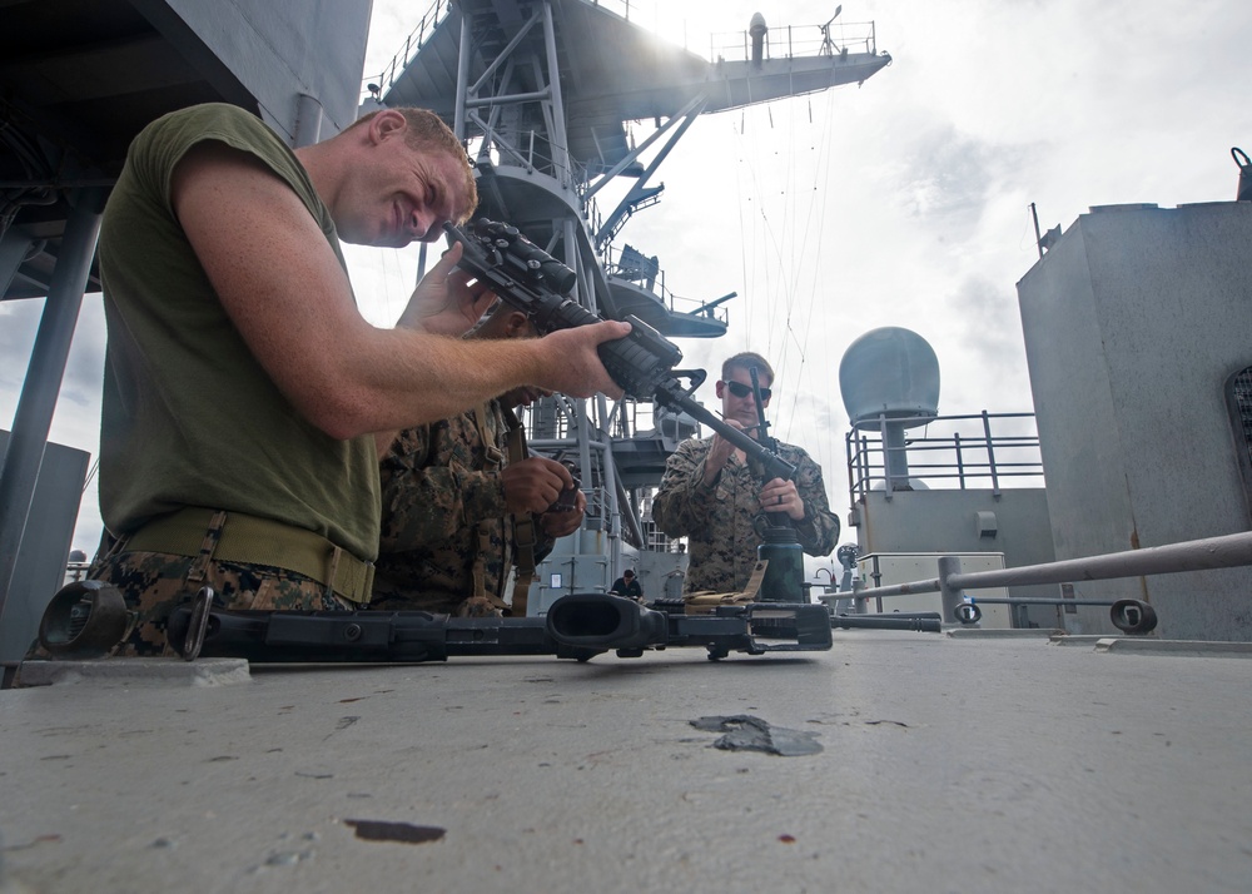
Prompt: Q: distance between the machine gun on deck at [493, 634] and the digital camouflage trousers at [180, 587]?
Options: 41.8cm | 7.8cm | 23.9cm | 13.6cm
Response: 41.8cm

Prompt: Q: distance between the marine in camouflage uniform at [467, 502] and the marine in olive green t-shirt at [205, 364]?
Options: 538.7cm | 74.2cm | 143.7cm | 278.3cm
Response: 74.2cm

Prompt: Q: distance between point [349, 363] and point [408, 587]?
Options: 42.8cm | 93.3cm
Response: 93.3cm

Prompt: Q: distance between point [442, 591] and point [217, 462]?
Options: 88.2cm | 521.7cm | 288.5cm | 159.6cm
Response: 88.2cm

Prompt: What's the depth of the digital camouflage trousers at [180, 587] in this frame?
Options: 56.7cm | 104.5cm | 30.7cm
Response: 104.5cm

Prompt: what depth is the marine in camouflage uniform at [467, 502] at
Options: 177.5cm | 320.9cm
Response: 177.5cm

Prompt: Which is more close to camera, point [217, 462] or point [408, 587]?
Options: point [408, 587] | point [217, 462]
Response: point [217, 462]

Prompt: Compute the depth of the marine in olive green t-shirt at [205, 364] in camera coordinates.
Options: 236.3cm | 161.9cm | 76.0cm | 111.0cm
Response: 111.0cm

